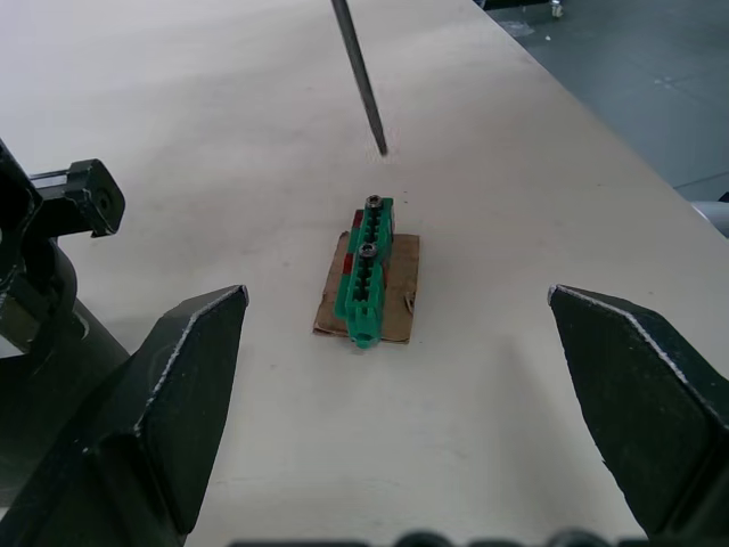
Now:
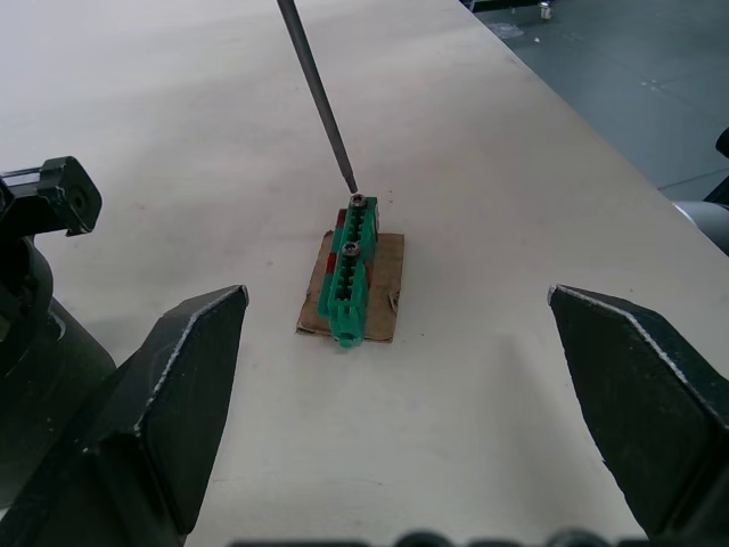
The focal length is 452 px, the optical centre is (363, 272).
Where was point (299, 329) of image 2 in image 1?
[315, 330]
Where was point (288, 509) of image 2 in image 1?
[307, 508]
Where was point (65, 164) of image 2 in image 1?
[91, 167]
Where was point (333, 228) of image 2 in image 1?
[349, 229]
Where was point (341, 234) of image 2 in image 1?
[357, 235]
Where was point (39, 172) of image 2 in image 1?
[66, 175]
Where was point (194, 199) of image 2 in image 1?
[210, 199]
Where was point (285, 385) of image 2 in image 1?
[302, 385]
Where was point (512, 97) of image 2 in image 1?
[526, 97]
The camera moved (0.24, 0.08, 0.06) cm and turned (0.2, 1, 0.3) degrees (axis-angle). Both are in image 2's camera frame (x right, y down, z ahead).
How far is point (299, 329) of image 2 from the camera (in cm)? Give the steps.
Same point in image 1: (315, 330)
Lens distortion: small
With the camera's turn undone = (315, 330) rotated by (-0.2, -1, -0.3) degrees = (307, 332)
Disparity in x = 307 - 299 = 8 px, too small to triangulate
Estimated depth ~ 12.8 cm
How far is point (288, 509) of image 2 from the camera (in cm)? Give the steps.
Same point in image 1: (307, 508)
Lens distortion: small
With the camera's turn undone = (307, 508) rotated by (-0.2, -1, -0.3) degrees = (300, 511)
Disparity in x = 300 - 288 = 12 px
Pixels from centre = 300 - 363 = -63 px
Depth = (focal length * move right - pixels from centre * move ahead) / disparity = (452 * 0.24 - (-63) * 0.06) / 12 = (108.48 - (-3.78)) / 12 = 112.26 / 12 = 9.4 cm
